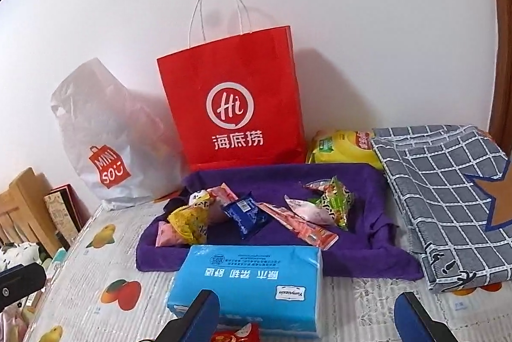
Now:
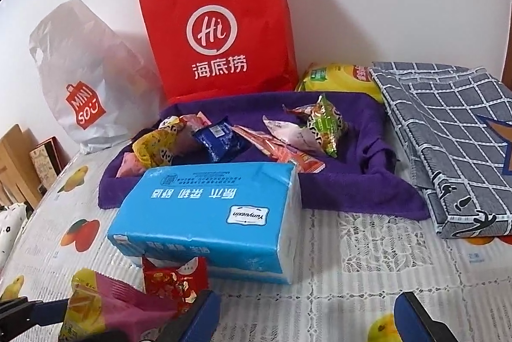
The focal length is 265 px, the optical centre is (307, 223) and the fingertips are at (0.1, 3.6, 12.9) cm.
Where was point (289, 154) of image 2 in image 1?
[309, 230]
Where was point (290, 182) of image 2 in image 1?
[317, 263]
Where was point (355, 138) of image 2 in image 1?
[362, 210]
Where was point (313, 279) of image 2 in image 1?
[337, 333]
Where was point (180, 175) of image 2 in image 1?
[227, 256]
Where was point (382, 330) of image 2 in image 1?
out of view
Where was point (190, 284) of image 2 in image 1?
out of view
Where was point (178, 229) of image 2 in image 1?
[233, 303]
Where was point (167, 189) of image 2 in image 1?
[218, 268]
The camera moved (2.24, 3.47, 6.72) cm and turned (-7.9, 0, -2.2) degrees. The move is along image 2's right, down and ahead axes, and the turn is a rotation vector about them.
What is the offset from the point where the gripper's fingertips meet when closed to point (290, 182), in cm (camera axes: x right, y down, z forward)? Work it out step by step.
In image 1: (317, 263)
Lens distortion: small
With the camera's turn undone = (317, 263) rotated by (7.9, 0, 2.2) degrees = (316, 227)
Parallax in y = 227 − 182 = 45 px
Pixels from centre = 227 − 223 = 4 px
Depth = (focal length × move down − pixels from centre × move ahead) / parallax = (265 × 3.47 − 4 × 6.72) / 45 = (919.55 − 26.88) / 45 = 892.67 / 45 = 19.8 cm
Right of the camera = (x − centre x) × depth / focal length = (290 − 307) × 19.8 / 265 = -1.3 cm
Down from the camera = (y − centre y) × depth / focal length = (182 − 223) × 19.8 / 265 = -3.1 cm
From the fingertips = (right, down, depth) − fingertips = (-1.3, -3.1, 19.8) − (0.1, 3.6, 12.9) = (-1.4, -6.7, 6.9) cm
Between the fingers? no
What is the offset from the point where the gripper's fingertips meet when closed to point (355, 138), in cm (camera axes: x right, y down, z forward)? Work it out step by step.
In image 1: (362, 210)
Lens distortion: too large to triangulate
Depth ≈ 30.9 cm
Right of the camera ≈ 6.0 cm
Down from the camera ≈ -10.4 cm
From the fingertips = (right, down, depth) − fingertips = (6.0, -10.4, 30.9) − (0.1, 3.6, 12.9) = (5.9, -14.0, 18.0) cm
Between the fingers? no
